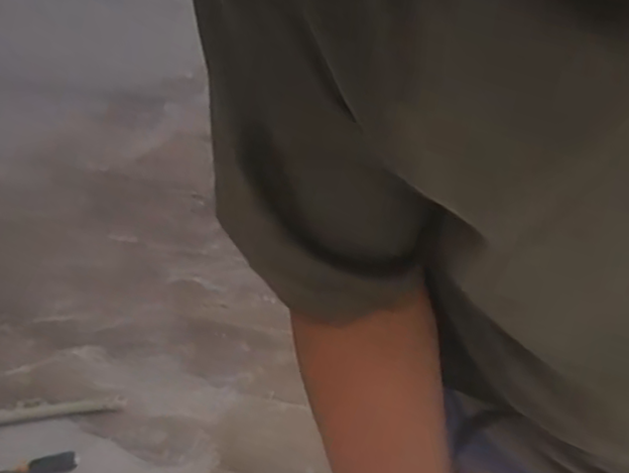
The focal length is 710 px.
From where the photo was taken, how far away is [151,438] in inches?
52.42

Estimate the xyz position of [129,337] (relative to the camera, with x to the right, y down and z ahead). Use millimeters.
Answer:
(-364, 201, 1446)

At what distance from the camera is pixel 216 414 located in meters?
1.361

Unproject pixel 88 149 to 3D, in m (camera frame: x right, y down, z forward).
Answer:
(-0.504, -0.193, 1.649)

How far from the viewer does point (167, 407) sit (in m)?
1.363

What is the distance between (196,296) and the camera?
1.489 m

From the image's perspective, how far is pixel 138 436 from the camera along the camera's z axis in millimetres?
1330

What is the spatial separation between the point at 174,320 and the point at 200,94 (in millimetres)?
684

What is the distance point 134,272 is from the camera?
1617 millimetres

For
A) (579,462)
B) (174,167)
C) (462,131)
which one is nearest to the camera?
(462,131)

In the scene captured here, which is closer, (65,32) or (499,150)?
(499,150)

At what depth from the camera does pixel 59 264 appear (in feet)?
4.952

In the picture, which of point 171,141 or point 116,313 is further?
point 171,141

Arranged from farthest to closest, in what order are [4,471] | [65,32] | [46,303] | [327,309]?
[65,32] → [46,303] → [4,471] → [327,309]

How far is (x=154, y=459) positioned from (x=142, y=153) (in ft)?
2.481

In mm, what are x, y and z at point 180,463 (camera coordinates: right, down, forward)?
(-240, 411, 1310)

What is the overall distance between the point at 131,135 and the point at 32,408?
682 mm

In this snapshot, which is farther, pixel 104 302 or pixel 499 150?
pixel 104 302

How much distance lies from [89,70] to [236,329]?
705 millimetres

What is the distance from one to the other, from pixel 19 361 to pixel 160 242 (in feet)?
1.380

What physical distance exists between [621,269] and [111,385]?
1256 mm

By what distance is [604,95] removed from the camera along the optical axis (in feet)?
0.638

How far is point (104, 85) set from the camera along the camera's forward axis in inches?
67.02
